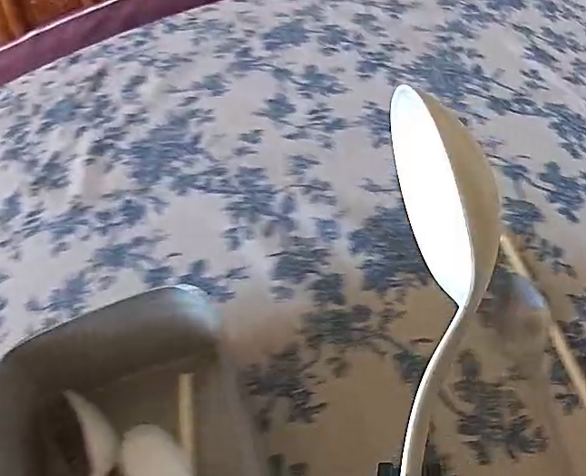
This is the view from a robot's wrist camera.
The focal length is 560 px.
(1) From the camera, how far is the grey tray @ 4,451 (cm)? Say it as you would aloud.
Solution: Twenty-two centimetres.
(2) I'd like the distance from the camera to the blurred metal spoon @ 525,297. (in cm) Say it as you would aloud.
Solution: Twenty-seven centimetres.
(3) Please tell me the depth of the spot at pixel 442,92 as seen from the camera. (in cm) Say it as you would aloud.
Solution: Forty-two centimetres.
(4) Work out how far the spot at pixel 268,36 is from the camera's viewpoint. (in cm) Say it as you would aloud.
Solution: Fifty-four centimetres.
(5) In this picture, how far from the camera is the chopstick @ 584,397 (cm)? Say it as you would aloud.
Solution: Twenty-two centimetres.
